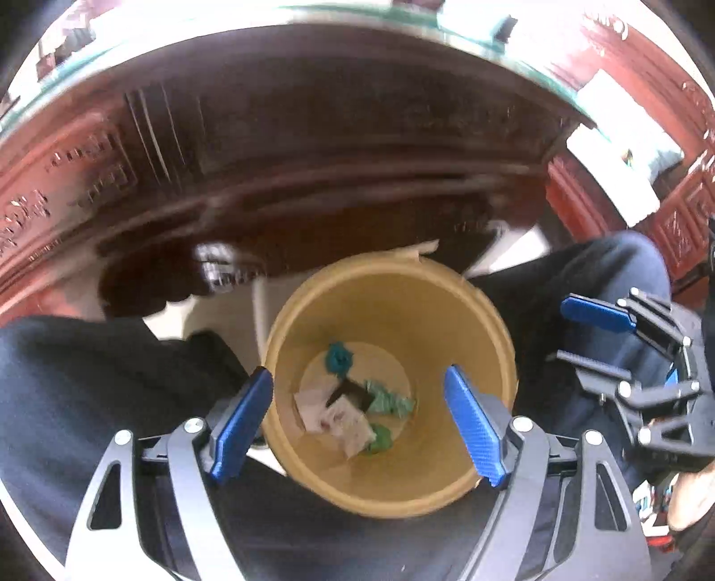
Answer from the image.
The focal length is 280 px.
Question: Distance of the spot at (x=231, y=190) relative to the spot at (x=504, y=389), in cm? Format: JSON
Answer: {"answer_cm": 34.0}

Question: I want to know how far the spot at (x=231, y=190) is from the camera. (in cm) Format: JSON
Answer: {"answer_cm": 18.5}

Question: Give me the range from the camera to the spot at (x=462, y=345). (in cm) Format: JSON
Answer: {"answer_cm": 35.6}

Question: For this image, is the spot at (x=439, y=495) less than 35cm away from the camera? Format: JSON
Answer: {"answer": true}

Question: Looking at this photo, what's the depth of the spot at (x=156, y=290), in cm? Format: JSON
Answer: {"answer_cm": 22.0}

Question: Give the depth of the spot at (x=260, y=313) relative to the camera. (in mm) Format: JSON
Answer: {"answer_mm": 518}

